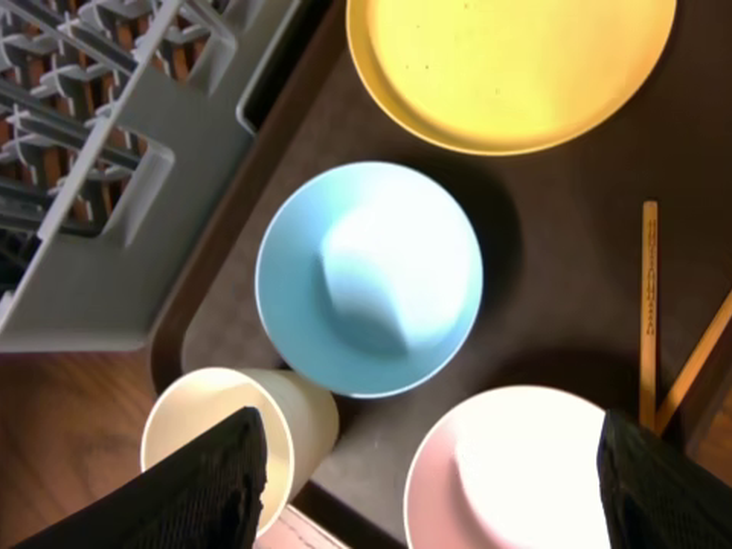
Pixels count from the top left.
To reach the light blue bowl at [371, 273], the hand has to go left.
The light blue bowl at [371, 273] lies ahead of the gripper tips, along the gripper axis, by 7.7 inches.
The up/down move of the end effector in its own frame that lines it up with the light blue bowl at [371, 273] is 2.1 inches down.
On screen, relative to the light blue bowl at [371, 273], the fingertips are lower.
